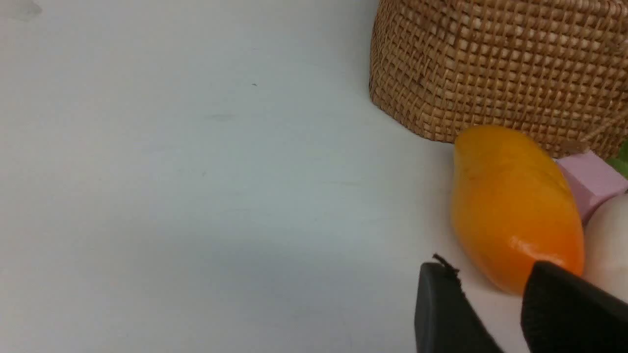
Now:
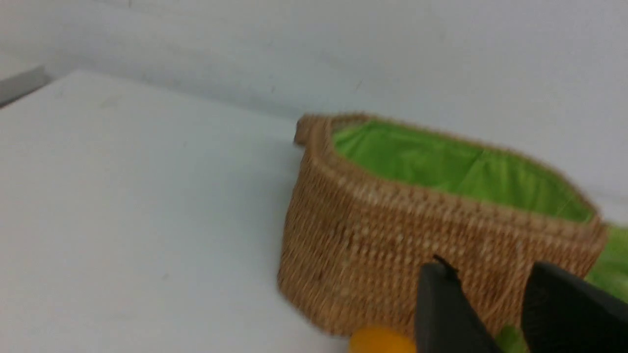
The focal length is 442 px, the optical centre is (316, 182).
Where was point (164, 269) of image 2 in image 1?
[253, 78]
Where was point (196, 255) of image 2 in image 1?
[284, 65]
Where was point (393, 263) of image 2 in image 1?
[508, 60]
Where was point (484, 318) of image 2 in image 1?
[606, 127]
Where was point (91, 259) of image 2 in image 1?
[181, 67]
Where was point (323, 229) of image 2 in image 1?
[426, 23]
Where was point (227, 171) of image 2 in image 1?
out of view
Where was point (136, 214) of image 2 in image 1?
[218, 25]
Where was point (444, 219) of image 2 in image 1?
[579, 6]
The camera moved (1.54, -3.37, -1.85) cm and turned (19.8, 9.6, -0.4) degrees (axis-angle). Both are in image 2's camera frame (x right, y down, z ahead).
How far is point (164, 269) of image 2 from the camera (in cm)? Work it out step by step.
Same point in image 1: (253, 78)
Lens distortion: small
With the camera's turn undone = (253, 78) rotated by (-19.8, -9.6, 0.4) degrees = (177, 231)
Disparity in y = 231 - 269 = -38 px
Pixels from centre = 231 - 182 = 49 px
Depth = (focal length × move down - pixels from centre × move ahead) / disparity = (442 × (-3.37) - 49 × (-1.85)) / (-38) = (-1489.54 - (-90.65)) / (-38) = -1398.89 / (-38) = 36.8 cm
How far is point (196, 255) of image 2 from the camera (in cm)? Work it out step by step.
Same point in image 1: (284, 65)
Lens distortion: small
With the camera's turn undone = (284, 65) rotated by (-19.8, -9.6, 0.4) degrees = (210, 219)
Disparity in y = 219 - 255 = -36 px
Pixels from centre = 219 - 182 = 37 px
Depth = (focal length × move down - pixels from centre × move ahead) / disparity = (442 × (-3.37) - 37 × (-1.85)) / (-36) = (-1489.54 - (-68.45)) / (-36) = -1421.09 / (-36) = 39.5 cm
